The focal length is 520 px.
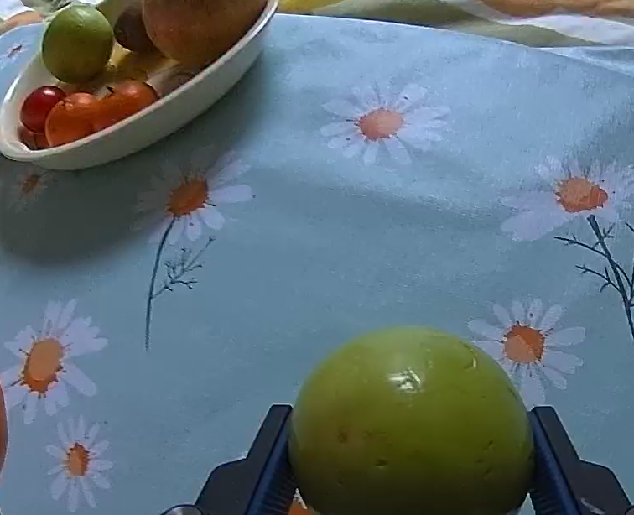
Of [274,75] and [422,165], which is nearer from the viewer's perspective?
[422,165]

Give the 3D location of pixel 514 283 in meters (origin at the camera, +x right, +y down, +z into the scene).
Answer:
(0.071, 0.009, 0.177)

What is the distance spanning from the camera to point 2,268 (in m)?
0.252

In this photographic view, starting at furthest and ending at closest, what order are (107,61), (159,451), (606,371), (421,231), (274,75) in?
1. (107,61)
2. (274,75)
3. (421,231)
4. (159,451)
5. (606,371)

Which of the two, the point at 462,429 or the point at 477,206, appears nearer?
the point at 462,429

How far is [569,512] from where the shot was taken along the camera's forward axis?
71mm

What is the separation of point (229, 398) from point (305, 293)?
4.9 cm

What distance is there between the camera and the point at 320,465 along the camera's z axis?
0.091 metres

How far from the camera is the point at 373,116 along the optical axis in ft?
0.802

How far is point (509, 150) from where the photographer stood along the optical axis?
0.213 metres

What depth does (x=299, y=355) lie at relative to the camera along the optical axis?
0.182 m

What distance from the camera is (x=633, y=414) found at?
0.139 meters

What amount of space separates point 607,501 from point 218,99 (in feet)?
0.885

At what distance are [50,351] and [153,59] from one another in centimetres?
20.3

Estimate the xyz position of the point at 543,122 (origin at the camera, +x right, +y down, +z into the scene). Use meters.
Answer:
(0.104, -0.065, 0.219)

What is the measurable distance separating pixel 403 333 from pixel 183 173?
18.1 cm

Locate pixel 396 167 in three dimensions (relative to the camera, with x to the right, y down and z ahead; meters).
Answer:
(0.034, -0.040, 0.222)

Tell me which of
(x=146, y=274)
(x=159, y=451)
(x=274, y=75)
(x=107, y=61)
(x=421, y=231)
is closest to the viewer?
(x=159, y=451)

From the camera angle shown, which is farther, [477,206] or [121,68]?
[121,68]

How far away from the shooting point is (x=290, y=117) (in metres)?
0.257

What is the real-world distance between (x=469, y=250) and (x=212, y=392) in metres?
0.110

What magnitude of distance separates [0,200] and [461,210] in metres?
0.282

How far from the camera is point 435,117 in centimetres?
23.5
